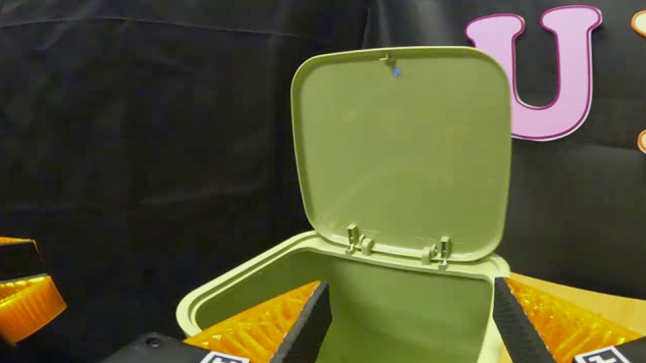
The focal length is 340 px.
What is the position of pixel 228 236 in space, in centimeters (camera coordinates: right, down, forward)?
(-26.5, 16.7, 88.6)

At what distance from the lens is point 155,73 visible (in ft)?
2.333

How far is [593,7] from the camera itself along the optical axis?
1.269 ft

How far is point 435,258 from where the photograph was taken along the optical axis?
256 mm

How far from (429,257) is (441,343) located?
0.402 ft

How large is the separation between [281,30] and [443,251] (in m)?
0.778

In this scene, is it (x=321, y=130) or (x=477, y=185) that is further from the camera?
(x=321, y=130)

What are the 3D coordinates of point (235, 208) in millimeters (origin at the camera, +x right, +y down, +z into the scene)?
(-240, 82, 887)

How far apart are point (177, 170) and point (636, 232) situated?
998mm

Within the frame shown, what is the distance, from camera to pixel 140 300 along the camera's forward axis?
29.07 inches

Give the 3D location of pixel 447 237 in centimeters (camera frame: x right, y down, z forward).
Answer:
(9.9, 5.2, 25.6)

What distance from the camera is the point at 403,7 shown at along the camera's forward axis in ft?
2.700

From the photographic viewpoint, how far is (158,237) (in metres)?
0.777

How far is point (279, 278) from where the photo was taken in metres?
0.281

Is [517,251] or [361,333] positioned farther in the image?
[517,251]

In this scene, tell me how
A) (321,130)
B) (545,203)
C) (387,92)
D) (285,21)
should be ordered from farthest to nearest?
(285,21)
(545,203)
(321,130)
(387,92)

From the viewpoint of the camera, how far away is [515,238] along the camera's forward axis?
0.620 metres

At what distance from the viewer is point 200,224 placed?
33.09 inches

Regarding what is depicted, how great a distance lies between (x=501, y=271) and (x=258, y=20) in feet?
2.814

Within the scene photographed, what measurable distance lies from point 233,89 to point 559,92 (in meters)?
0.750

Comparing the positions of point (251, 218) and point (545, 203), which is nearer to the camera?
point (545, 203)

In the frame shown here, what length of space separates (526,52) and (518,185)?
1.036ft

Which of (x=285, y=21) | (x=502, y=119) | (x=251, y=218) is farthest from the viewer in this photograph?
(x=251, y=218)
